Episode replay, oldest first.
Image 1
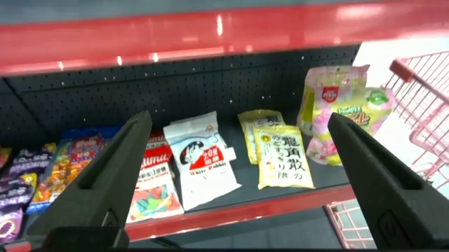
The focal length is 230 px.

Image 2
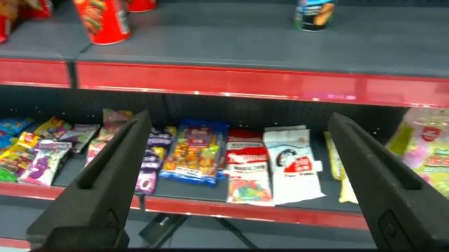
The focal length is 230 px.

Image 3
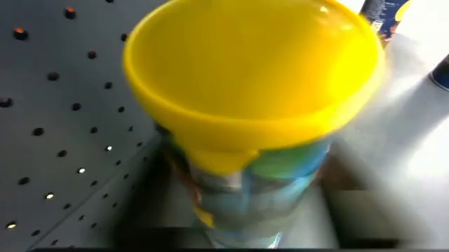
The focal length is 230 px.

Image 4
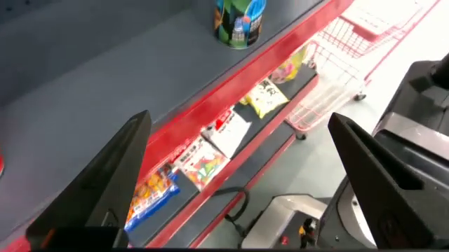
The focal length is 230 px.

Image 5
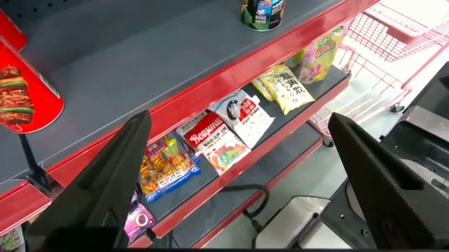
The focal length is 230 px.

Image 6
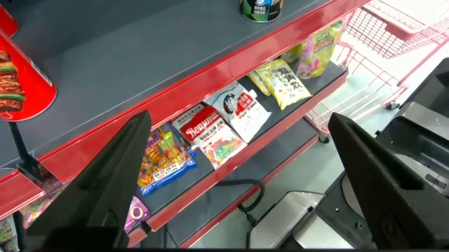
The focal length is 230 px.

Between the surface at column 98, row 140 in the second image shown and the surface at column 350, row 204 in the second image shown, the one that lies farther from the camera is the surface at column 98, row 140 in the second image shown.
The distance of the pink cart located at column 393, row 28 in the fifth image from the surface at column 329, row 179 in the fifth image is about 77.8 centimetres.
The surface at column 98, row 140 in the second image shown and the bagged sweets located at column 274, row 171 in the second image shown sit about 55.6 centimetres from each other.
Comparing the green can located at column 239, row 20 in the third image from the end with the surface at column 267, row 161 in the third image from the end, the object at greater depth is the surface at column 267, row 161 in the third image from the end.
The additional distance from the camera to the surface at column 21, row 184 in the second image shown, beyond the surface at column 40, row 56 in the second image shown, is 32.4 centimetres.
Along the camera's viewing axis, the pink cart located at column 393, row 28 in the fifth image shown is 70.9 centimetres out.
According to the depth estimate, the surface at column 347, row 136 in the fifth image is 10.7 centimetres from the camera.
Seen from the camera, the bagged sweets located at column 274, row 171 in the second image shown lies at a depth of 65.5 centimetres.
